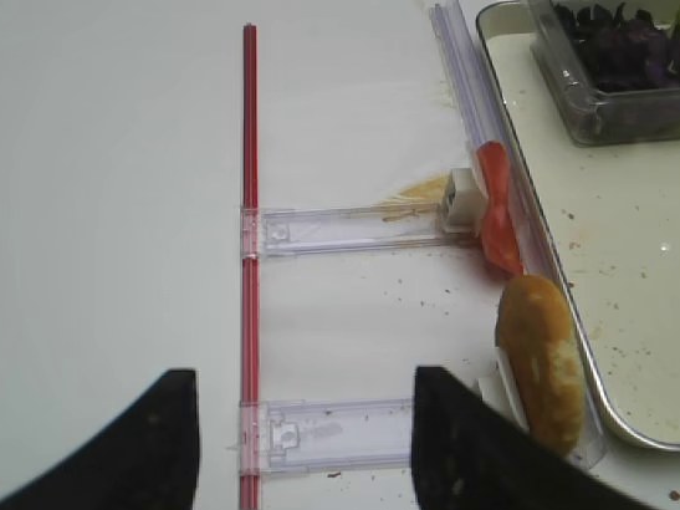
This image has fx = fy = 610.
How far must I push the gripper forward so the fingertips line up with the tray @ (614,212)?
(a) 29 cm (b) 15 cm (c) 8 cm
a
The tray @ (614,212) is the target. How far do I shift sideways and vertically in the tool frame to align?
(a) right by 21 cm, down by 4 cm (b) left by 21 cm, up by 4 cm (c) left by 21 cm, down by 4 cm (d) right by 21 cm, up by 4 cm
a
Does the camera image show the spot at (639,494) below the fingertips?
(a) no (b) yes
b
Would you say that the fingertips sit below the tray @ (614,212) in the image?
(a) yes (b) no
a
